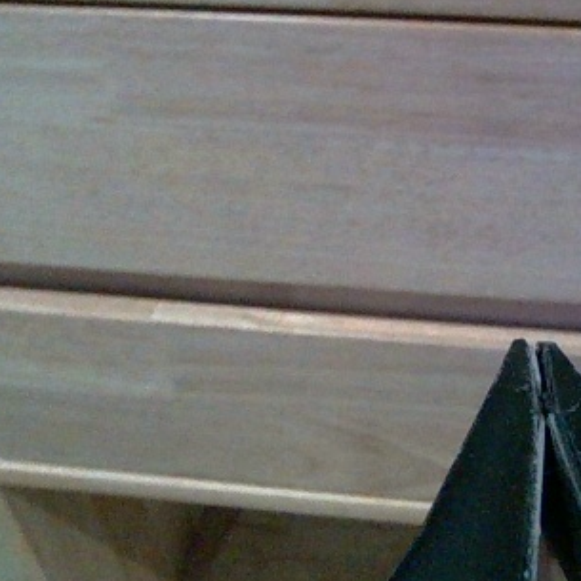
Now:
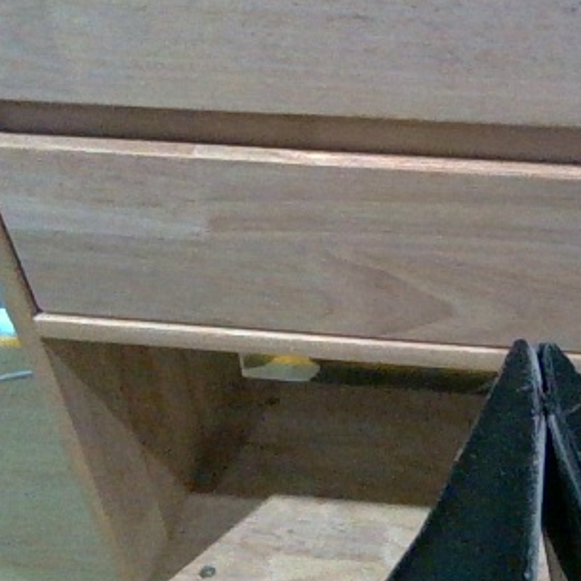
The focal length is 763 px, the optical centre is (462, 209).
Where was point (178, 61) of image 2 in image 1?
[130, 226]
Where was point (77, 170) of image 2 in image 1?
[23, 328]
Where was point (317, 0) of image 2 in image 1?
[287, 169]
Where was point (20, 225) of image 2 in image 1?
out of view
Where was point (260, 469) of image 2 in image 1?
[249, 554]
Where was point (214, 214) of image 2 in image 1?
[180, 375]
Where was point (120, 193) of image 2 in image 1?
[73, 352]
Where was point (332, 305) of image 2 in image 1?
[315, 465]
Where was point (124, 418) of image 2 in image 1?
[98, 533]
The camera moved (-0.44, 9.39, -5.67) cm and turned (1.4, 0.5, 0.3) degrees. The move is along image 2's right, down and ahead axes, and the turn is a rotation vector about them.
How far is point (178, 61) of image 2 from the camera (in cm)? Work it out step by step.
In image 1: (130, 226)
Lens distortion: small
With the camera's turn undone = (130, 226) rotated by (-1.4, -0.5, -0.3) degrees = (122, 247)
Parallax in y = 247 - 61 = 186 px
Pixels from centre = 247 - 209 = 38 px
Depth = (focal length · move down - pixels from centre · move ahead) / parallax = (763 · 9.39 - 38 · (-5.67)) / 186 = (7164.57 - (-215.46)) / 186 = 7380.03 / 186 = 39.7 cm
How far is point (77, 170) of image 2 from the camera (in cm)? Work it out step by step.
In image 1: (23, 328)
Lens distortion: small
With the camera's turn undone = (23, 328) rotated by (-1.4, -0.5, -0.3) degrees = (13, 350)
Parallax in y = 350 - 170 = 180 px
Pixels from centre = 350 - 209 = 141 px
Depth = (focal length · move down - pixels from centre · move ahead) / parallax = (763 · 9.39 - 141 · (-5.67)) / 180 = (7164.57 - (-799.47)) / 180 = 7964.04 / 180 = 44.2 cm
